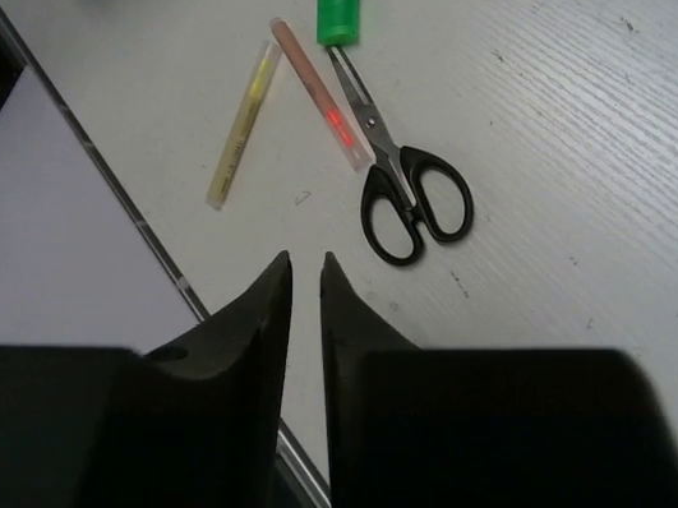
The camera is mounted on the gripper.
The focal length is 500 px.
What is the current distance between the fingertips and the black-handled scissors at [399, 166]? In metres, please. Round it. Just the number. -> 0.15
